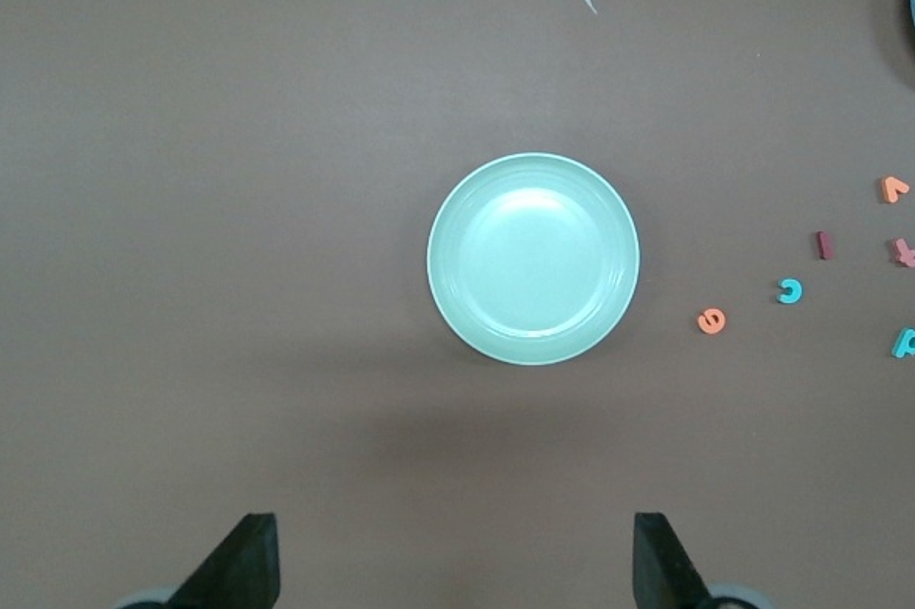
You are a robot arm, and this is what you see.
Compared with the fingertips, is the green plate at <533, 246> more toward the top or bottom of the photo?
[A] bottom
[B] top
B

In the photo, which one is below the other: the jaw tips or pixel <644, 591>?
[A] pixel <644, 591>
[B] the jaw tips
A

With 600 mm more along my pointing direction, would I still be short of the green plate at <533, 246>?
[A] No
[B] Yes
A

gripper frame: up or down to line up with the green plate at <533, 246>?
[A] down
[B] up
B

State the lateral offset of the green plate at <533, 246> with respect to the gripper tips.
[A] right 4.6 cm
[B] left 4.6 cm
A

